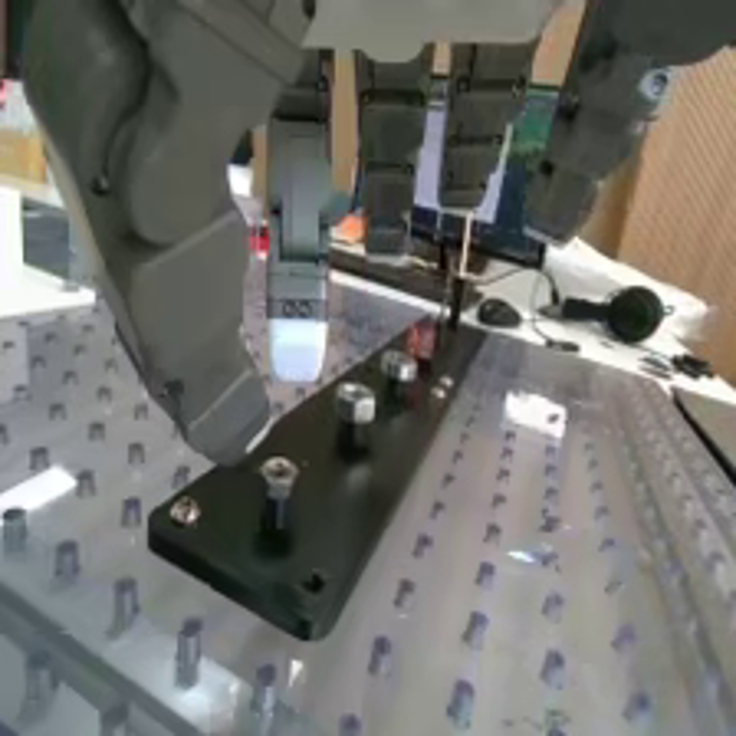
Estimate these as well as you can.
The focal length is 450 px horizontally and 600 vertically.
From the camera's point of view, is the plate at pixel column 313, row 576 or point column 694, row 287 farther away?
(1) the plate at pixel column 313, row 576 (2) point column 694, row 287
Answer: (2) point column 694, row 287
How far does point column 609, row 395 lie from the point of view of this shot?
(1) 856 millimetres (2) 400 millimetres
Answer: (2) 400 millimetres
Could you estimate how far point column 662, row 195 is from the camera?
(1) 2337 millimetres (2) 5227 millimetres (3) 3495 millimetres
Answer: (1) 2337 millimetres
Please estimate how far point column 257, row 530 lies from the plate at pixel column 313, row 576.
(1) 99 millimetres (2) 63 millimetres (3) 26 millimetres (4) 40 millimetres
Answer: (3) 26 millimetres
How far does point column 501, row 622 lie from the point of view of this shot?
(1) 152 millimetres (2) 87 millimetres (3) 50 millimetres
Answer: (1) 152 millimetres
Depth check: which is nearer the camera, point column 83, row 678 or point column 583, row 248?
(1) point column 83, row 678 (2) point column 583, row 248
Answer: (1) point column 83, row 678
distance from camera to point column 257, row 530?
(1) 156 millimetres (2) 77 millimetres
Answer: (1) 156 millimetres
